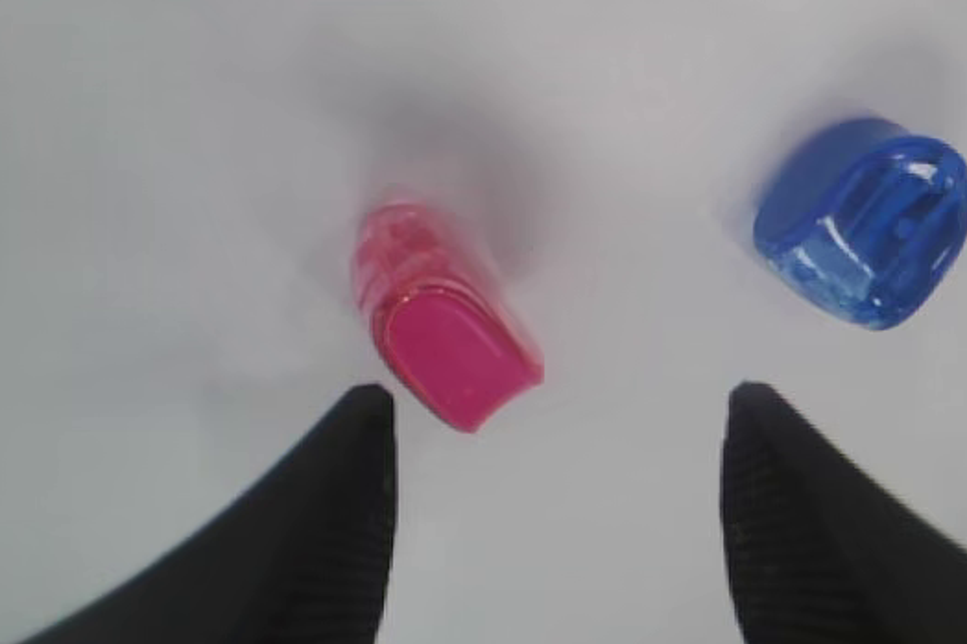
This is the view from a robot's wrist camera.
1. If the blue pencil sharpener located at (862,224) is towed to the left on screen, is it being pulled toward the pink pencil sharpener located at (447,334)?
Yes.
2. If the robot grabbed the pink pencil sharpener located at (447,334) when it meant to grab the blue pencil sharpener located at (862,224), did it err to the left or right?
Left.
